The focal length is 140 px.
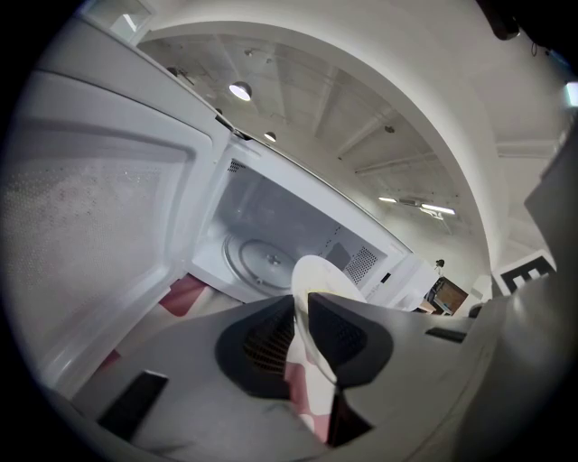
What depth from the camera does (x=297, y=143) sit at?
4222 millimetres

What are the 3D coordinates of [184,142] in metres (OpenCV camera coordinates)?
(-0.090, -0.069, 0.082)

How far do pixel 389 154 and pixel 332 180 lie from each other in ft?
6.946

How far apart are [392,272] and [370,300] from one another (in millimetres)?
67

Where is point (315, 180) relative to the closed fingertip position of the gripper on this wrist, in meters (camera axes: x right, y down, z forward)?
(0.018, -0.113, 0.054)

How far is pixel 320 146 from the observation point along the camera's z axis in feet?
13.911

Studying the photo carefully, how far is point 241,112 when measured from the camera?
376.4 centimetres

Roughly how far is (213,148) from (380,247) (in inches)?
10.38

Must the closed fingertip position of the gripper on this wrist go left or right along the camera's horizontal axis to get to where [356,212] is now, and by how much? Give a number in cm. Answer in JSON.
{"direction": "right", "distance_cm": 7.7}

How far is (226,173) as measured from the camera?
0.165 meters

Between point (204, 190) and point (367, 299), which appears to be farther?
point (367, 299)

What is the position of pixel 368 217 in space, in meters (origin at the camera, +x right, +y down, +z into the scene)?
(0.106, -0.014, 0.182)

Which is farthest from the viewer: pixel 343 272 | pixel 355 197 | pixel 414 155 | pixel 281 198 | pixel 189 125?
pixel 355 197

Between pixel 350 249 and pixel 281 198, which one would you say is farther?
pixel 281 198

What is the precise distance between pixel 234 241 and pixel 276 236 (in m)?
0.182

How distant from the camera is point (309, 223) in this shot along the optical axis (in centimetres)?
45.8

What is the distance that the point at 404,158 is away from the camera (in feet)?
8.190

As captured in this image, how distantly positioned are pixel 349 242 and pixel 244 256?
0.847 ft

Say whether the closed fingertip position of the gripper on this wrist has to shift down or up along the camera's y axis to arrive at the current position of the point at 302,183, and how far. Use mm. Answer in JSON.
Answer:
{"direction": "up", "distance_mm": 108}

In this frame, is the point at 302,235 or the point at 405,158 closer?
the point at 302,235

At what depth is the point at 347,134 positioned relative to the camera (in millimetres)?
3135

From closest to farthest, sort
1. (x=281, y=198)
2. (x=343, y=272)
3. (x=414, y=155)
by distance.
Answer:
(x=343, y=272) → (x=281, y=198) → (x=414, y=155)

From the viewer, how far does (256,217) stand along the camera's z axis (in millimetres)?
450

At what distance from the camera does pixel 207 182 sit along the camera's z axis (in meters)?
0.145

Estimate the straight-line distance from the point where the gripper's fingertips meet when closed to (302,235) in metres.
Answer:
0.364

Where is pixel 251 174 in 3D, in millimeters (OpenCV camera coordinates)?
(-113, -138, 332)

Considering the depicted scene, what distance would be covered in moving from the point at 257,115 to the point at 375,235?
218.10 inches
